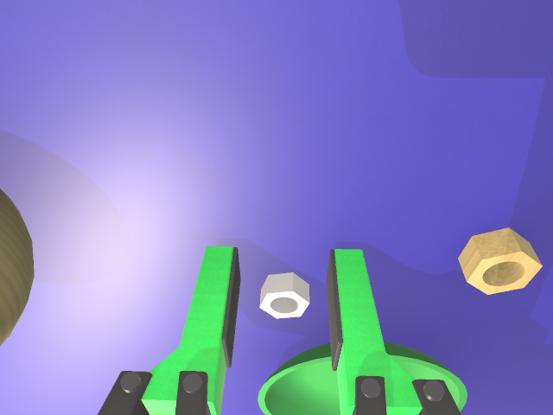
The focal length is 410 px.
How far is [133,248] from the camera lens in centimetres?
14.5

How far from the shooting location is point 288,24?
3.59 inches

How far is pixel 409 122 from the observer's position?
0.11m

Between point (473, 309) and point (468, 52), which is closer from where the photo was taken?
point (468, 52)

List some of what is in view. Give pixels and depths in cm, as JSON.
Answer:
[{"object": "bowl", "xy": [321, 382], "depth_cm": 20.0}, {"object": "nut", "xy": [284, 289], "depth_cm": 14.5}]

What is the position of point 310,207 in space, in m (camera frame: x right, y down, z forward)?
(0.011, 0.000, 0.128)

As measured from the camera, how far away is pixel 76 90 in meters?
0.10

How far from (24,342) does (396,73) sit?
199 mm

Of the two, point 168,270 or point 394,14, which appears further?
point 168,270

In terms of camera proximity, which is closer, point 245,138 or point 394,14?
point 394,14

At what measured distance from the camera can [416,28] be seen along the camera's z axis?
9.1cm

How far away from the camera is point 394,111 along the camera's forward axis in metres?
0.10

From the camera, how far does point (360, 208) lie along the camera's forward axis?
128mm

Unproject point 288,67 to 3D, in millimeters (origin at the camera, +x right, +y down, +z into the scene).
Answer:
(3, -33, 98)

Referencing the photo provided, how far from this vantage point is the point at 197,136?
0.11 meters

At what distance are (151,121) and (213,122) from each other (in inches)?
0.65

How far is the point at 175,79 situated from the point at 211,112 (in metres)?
0.01

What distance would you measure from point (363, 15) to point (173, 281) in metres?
0.11
